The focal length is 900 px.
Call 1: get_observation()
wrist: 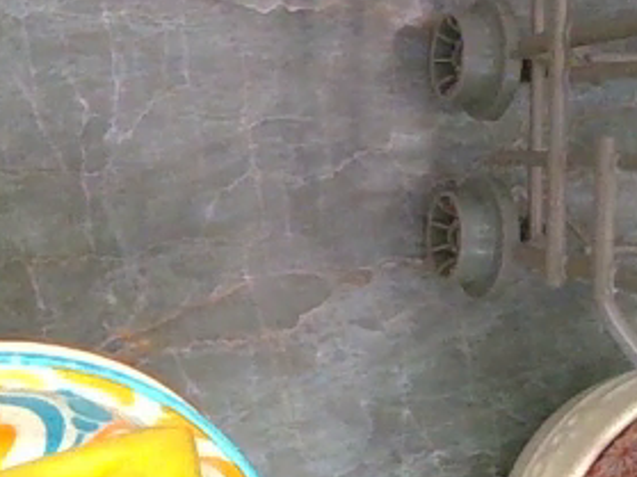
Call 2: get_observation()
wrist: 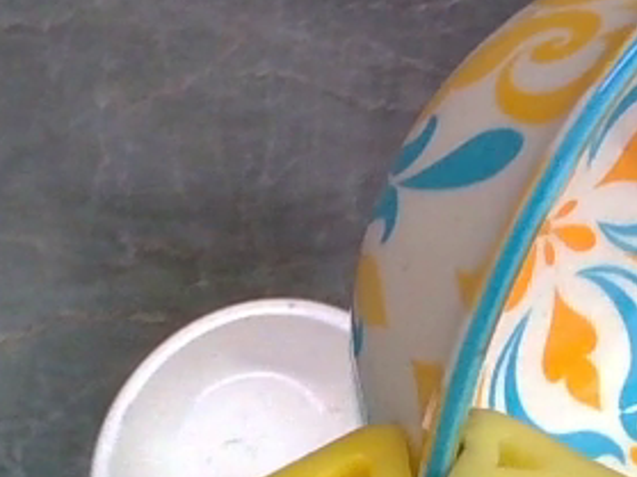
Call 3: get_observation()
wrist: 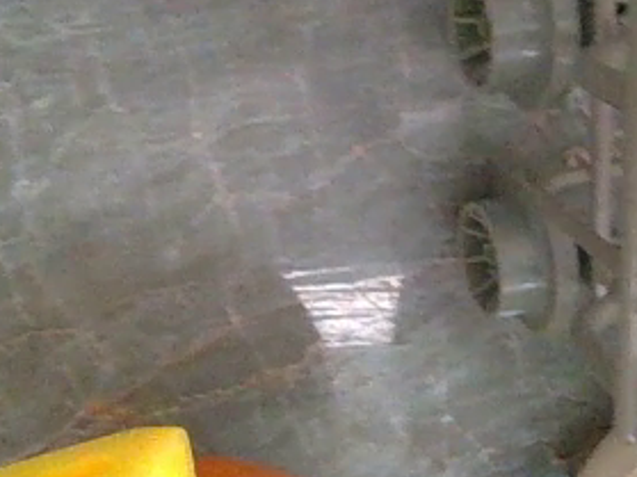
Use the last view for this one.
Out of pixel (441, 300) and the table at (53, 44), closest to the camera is the table at (53, 44).
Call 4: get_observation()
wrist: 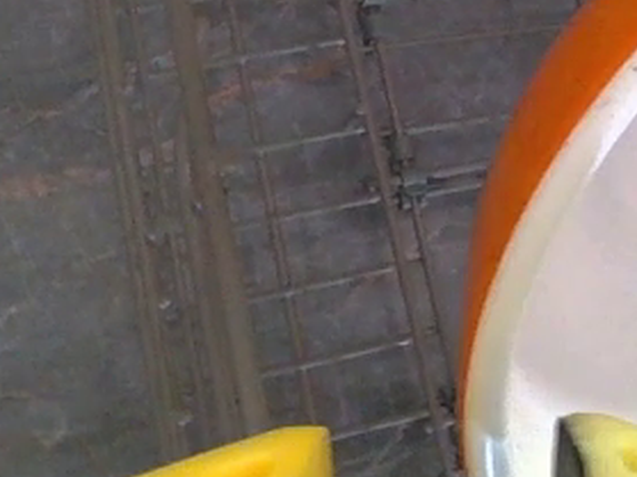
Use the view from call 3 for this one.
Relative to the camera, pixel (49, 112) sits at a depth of 0.182 m.
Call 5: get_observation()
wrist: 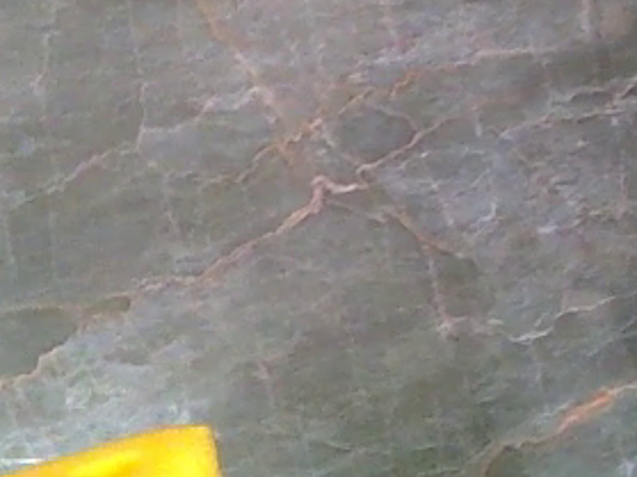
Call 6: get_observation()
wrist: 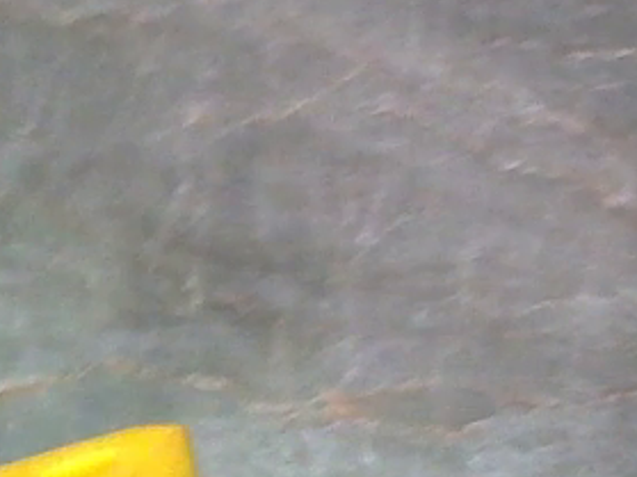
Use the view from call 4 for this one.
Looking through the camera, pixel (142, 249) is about 0.393 m away.
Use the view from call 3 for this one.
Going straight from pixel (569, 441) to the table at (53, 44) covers 0.170 m.
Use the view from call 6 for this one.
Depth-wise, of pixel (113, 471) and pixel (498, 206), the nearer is pixel (113, 471).
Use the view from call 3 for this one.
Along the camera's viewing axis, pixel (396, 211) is 0.209 m out.
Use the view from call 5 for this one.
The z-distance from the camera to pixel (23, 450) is 0.234 m.
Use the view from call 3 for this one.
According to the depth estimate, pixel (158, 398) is 0.215 m from the camera.
